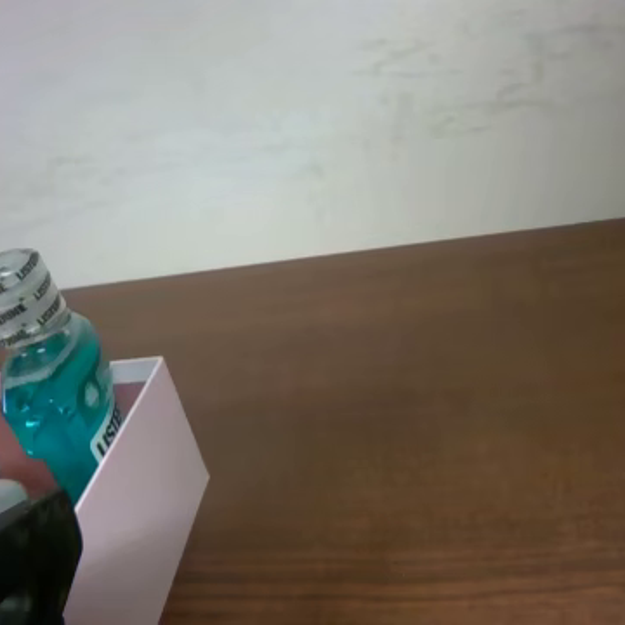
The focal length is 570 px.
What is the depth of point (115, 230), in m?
0.633
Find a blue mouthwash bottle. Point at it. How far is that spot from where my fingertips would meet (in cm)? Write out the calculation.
Where the fingertips would meet: at (346, 517), depth: about 9.5 cm
Blue mouthwash bottle: at (61, 414), depth: about 23.1 cm
Ahead = object depth - fingertip depth = 23.1 - 9.5 = 13.6 cm
Right of the fingertips: about -11.7 cm
Down from the fingertips: about 0.8 cm
Straight-line distance = sqrt(ahead^2 + right^2 + down^2) = sqrt(13.6^2 + (-11.7)^2 + 0.8^2) = 18.0 cm
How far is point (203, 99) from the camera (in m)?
0.558
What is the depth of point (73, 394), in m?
0.237
